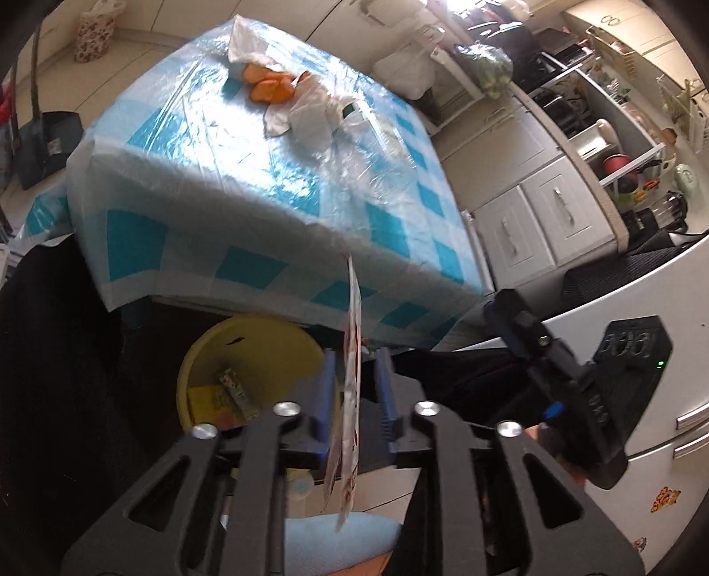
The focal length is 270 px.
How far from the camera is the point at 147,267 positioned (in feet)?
0.617

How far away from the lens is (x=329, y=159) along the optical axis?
0.865ft

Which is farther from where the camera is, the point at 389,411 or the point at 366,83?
the point at 366,83

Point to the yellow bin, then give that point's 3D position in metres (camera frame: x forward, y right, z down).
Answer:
[248,346], at (0.425, -0.172, 0.098)

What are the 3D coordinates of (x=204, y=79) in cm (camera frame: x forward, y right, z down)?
(18.9, -15.3, -21.6)

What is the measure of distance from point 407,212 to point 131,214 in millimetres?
292

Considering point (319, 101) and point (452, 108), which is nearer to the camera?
point (319, 101)

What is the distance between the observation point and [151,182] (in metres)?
0.138

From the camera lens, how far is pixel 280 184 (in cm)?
20.4

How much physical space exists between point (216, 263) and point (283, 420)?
7.51 inches

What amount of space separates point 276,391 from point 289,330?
0.180m

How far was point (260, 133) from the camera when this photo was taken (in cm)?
21.3

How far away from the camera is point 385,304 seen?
0.338 metres

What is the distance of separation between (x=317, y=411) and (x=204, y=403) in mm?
432

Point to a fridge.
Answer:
(642,299)

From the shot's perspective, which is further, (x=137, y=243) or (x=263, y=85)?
(x=263, y=85)

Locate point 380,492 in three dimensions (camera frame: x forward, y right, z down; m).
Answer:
(0.577, 0.077, 0.550)

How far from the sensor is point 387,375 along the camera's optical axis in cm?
9.9

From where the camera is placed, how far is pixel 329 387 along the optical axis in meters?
0.093
